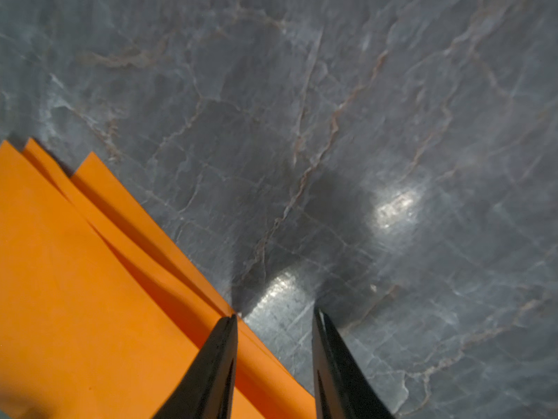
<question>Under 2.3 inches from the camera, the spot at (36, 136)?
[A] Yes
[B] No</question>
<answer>B</answer>
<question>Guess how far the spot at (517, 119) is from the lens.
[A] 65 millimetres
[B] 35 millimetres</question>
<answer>A</answer>
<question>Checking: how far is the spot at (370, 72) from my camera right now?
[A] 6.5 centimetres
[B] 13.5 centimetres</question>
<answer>A</answer>
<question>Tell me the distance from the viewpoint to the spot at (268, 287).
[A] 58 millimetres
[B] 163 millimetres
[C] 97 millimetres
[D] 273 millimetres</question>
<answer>C</answer>
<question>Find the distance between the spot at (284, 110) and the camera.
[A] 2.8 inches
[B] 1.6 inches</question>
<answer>A</answer>
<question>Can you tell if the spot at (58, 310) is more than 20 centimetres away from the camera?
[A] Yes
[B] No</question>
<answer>B</answer>
